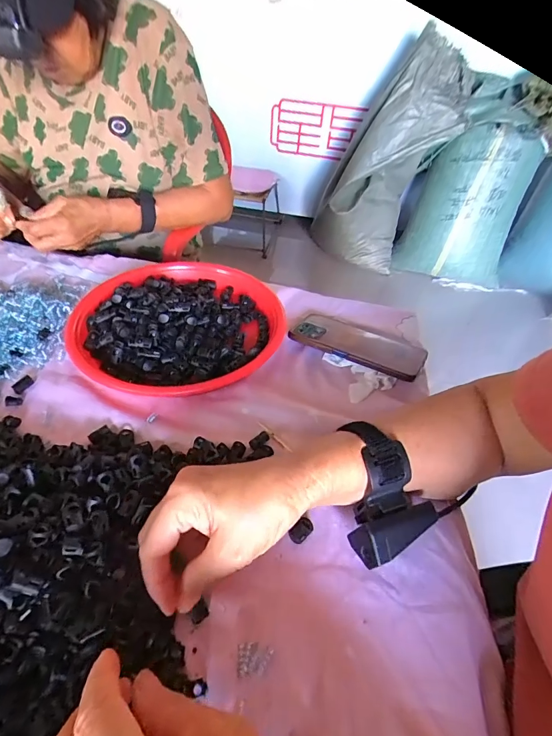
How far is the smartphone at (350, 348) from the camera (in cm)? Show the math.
Opposite edges: (298, 322), (422, 368)
True size parallel to the image plane ≈ 16.9 cm
Size in the image = √((422 − 298)² + (368 − 322)²) = 132 px
Focal length ≈ 380 px
Depth = focal length × true size ÷ size in the image = 380 × 16.9 ÷ 132 = 48.7 cm
